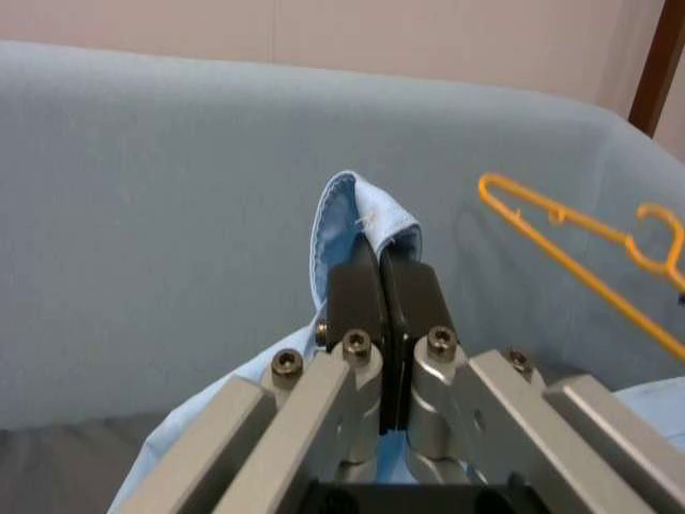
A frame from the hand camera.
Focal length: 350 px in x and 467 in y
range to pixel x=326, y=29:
56.1 cm
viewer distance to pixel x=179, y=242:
48.2 cm
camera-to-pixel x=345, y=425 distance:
8.2 cm
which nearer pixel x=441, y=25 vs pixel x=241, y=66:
pixel x=241, y=66
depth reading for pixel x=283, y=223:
51.1 cm
